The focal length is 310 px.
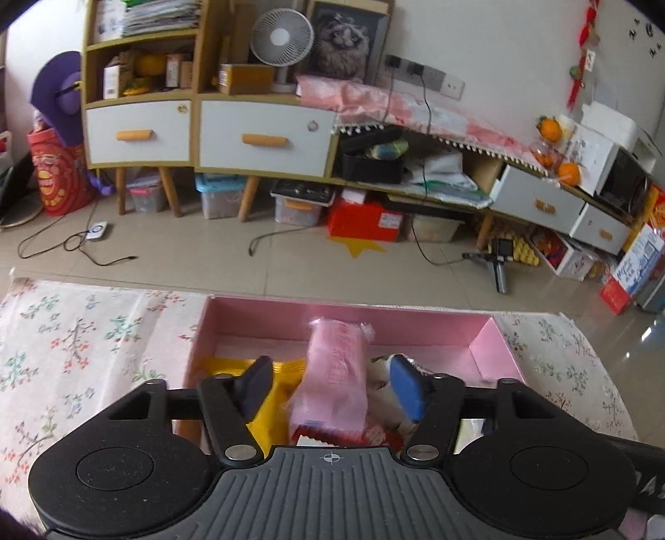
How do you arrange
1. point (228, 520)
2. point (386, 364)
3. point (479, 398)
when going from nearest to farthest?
point (228, 520) < point (479, 398) < point (386, 364)

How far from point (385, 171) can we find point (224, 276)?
53.5 cm

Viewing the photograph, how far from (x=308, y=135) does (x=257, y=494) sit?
84.2 cm

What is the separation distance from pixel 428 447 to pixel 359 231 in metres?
0.951

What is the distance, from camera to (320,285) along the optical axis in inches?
32.05

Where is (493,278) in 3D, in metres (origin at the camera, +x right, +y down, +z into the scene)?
(0.558, -0.031, 0.981)

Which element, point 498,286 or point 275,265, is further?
point 498,286

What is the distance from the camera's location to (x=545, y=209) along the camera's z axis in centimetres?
92.1

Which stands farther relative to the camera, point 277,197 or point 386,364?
point 277,197

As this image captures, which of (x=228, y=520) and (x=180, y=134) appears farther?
(x=180, y=134)

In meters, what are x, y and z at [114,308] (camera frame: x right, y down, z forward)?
(-0.207, 0.020, 0.241)

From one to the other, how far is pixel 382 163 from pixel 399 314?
68.9 centimetres

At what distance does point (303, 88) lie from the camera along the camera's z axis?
27.75 inches

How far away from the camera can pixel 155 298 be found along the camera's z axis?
262 millimetres

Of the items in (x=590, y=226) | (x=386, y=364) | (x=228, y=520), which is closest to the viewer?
(x=228, y=520)

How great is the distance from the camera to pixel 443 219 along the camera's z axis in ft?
3.310

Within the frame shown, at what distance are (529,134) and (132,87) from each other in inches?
57.62

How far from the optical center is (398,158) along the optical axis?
0.822m

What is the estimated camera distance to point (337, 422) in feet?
0.526

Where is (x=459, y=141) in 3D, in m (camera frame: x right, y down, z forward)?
(0.376, -0.437, 0.798)

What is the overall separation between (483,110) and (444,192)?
1.556 ft

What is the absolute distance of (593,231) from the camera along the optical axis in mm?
981

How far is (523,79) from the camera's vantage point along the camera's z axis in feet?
2.796
